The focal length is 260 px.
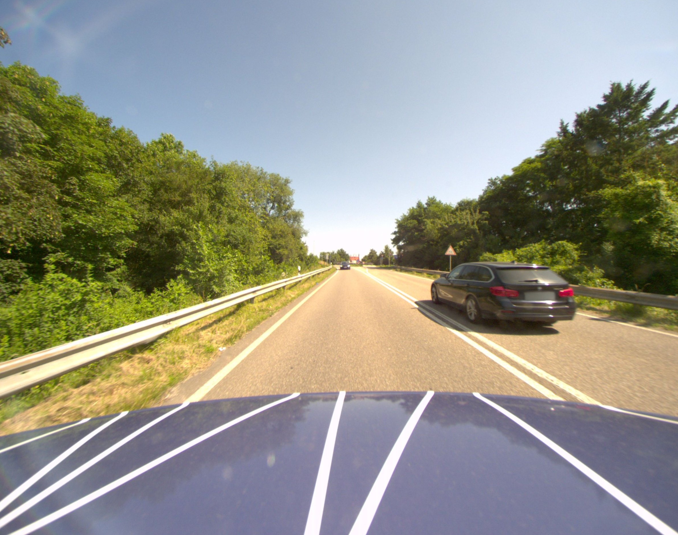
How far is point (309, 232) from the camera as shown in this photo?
39.9m

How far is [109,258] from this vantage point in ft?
41.2

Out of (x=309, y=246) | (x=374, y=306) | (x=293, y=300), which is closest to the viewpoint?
(x=374, y=306)

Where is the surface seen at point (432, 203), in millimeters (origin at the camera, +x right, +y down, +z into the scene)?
(17070, -11633, 46821)

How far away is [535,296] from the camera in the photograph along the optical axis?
13.5ft

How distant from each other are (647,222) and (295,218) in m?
34.3

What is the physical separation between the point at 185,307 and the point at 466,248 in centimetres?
2944

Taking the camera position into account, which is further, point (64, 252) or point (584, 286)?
point (64, 252)

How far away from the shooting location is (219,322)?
24.6 ft

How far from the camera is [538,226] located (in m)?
28.4

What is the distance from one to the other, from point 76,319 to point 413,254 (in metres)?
45.1

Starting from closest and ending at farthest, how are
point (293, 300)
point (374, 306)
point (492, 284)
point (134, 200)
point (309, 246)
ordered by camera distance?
point (492, 284) < point (374, 306) < point (293, 300) < point (134, 200) < point (309, 246)

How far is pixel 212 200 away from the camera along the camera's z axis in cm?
2006

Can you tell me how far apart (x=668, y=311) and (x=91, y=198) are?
19601 millimetres

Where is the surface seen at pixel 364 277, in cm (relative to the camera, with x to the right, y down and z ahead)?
(252, 97, 2521)

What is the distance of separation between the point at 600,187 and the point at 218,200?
3342 cm

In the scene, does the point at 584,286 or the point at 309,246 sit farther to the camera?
the point at 309,246

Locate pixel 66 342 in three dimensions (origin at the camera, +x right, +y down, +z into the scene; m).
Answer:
(-5.98, 1.65, 5.86)

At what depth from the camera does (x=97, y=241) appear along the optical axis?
12.2m

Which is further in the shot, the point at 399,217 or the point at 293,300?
the point at 399,217

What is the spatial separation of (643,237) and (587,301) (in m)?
13.9

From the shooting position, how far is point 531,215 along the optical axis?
3010 centimetres

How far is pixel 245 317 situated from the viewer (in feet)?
25.3
